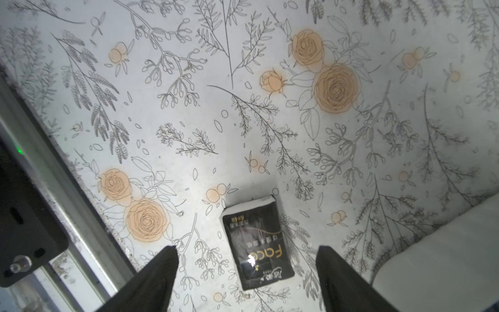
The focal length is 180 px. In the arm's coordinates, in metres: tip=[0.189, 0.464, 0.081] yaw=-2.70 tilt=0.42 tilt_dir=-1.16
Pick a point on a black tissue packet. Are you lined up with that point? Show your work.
Black tissue packet: at (257, 243)
Spot straight below the gripper: (247, 222)
Gap right in the image ≈ 0.008 m
Gap up in the image ≈ -0.015 m
Image right, in the arm's axes = (cos(yaw), sin(yaw)) = (cos(-2.70), sin(-2.70)) = (-0.904, -0.427)
Image up, in the arm's axes = (-sin(yaw), cos(yaw)) = (0.427, -0.904)
Move = gap right × image right + gap up × image up = 0.008 × (-0.904, -0.427) + (-0.015) × (0.427, -0.904) = (-0.014, 0.010) m
Goal = tip + move = (0.189, 0.464) + (-0.014, 0.010) = (0.175, 0.474) m
Length of the move = √((-0.014)² + 0.010²) = 0.017 m
Lined up (within 0.02 m)? 0.017 < 0.02, so yes
